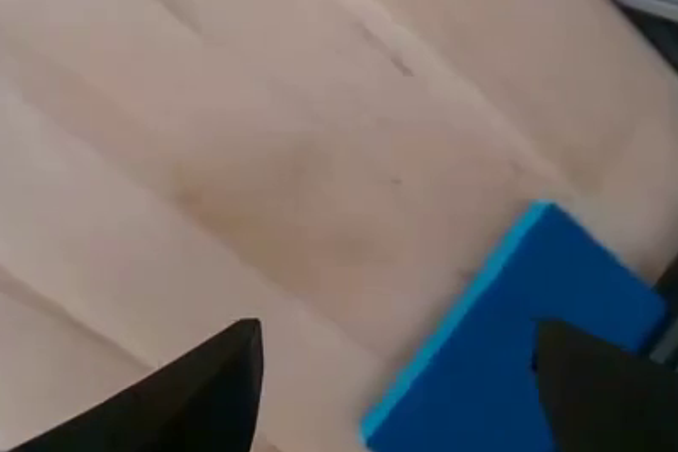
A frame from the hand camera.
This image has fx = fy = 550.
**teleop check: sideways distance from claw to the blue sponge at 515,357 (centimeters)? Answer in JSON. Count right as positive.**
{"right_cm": 4.8}

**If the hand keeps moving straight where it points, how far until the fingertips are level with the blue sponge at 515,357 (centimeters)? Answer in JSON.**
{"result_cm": 7.6}

